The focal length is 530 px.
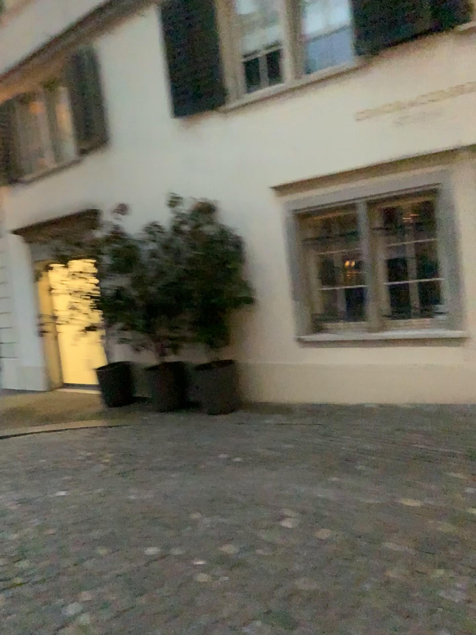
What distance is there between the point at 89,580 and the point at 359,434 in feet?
8.45

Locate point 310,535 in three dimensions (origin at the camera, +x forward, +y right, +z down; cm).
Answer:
(282, 39, 121)

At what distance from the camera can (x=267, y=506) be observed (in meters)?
3.25

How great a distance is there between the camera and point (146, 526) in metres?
3.20

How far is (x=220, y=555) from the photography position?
273cm

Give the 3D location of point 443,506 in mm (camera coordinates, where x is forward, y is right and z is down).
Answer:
(2979, 1172, 1107)

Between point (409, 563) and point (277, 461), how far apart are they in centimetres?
165

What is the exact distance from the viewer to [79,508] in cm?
362

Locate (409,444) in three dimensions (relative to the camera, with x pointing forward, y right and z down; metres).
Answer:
(4.07, 1.33, 1.03)

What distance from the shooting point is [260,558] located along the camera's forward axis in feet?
8.73

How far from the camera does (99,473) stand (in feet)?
14.0

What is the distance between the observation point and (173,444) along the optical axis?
4.82 meters

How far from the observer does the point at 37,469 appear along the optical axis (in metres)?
4.61

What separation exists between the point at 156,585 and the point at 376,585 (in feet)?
3.38

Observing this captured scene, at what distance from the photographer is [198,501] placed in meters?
3.46
